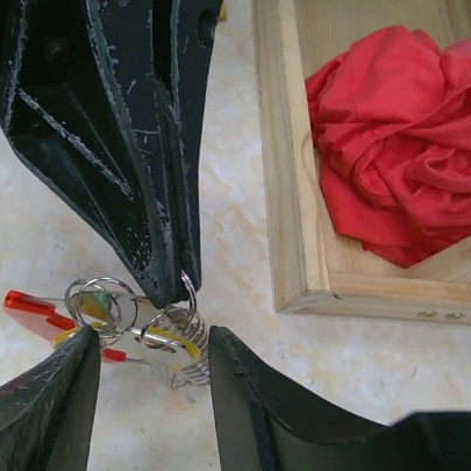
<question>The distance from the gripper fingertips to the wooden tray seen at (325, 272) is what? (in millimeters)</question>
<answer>around 181 mm</answer>
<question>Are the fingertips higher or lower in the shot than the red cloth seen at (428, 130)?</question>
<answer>lower</answer>
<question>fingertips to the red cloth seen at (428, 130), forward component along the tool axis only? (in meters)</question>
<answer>around 0.201 m</answer>
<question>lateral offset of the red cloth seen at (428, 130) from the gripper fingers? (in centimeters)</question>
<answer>18.8 cm right</answer>
